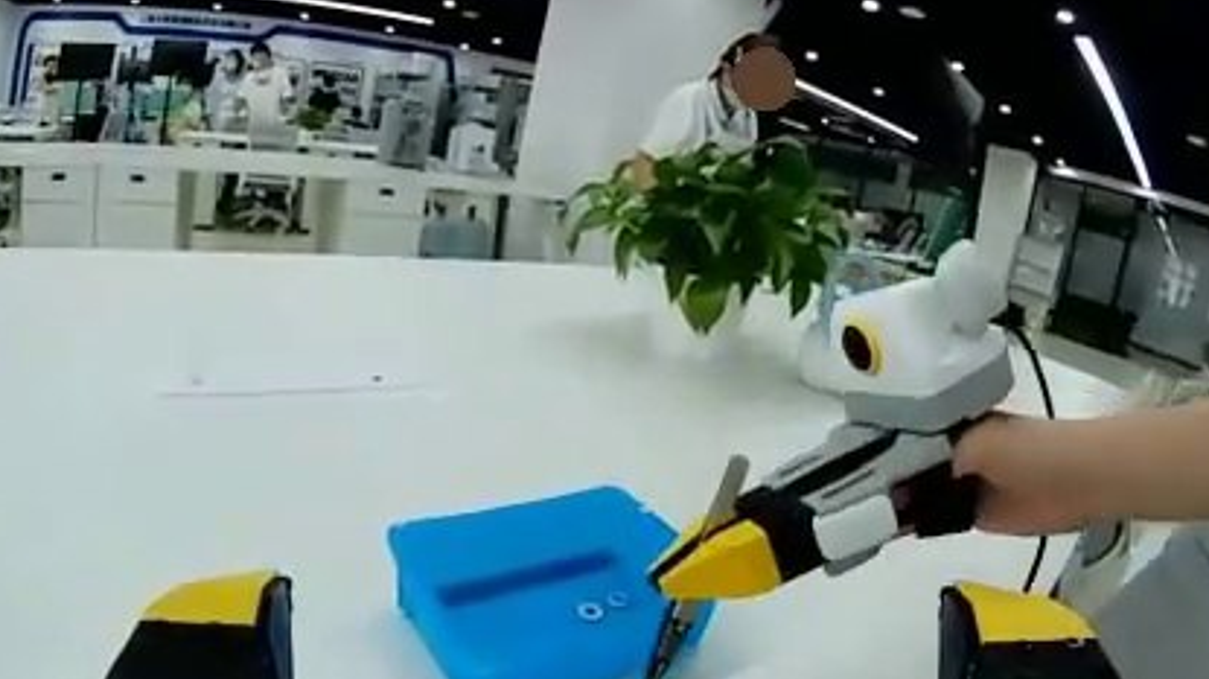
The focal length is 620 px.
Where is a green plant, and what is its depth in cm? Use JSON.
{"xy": [741, 220], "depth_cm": 77.9}
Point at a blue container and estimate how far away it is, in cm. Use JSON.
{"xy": [502, 584], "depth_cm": 35.1}
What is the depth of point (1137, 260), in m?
4.057
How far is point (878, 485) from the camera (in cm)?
22.2
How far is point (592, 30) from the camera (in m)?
3.186
